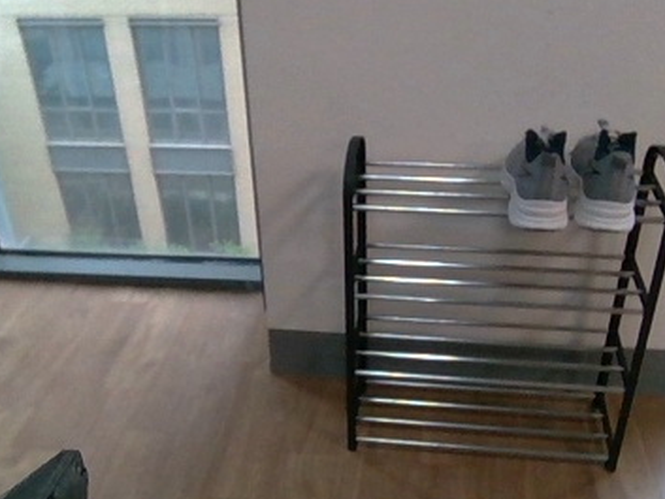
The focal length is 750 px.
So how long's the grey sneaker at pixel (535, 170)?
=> 5.3 inches
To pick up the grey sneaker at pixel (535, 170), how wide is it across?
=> 3.6 inches
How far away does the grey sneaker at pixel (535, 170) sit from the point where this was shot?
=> 41.0 inches
